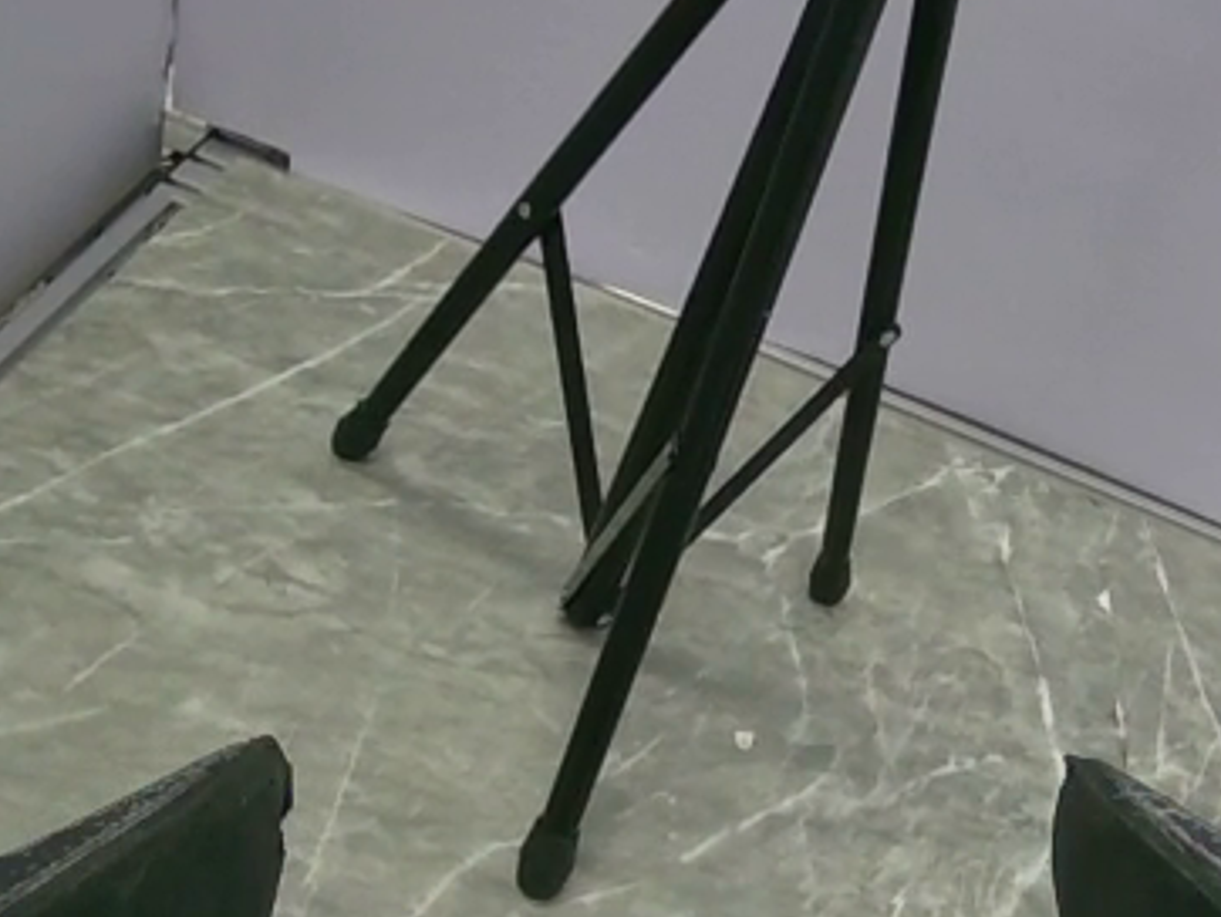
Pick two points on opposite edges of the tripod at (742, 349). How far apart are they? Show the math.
Actual size ≈ 16.3 cm
Edges: (521, 196), (873, 440)
Size in the image = sqrt((873 - 521)^2 + (440 - 196)^2) = 428 px
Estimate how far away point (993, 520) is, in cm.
70.0
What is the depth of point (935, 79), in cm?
39.9
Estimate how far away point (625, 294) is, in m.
0.737
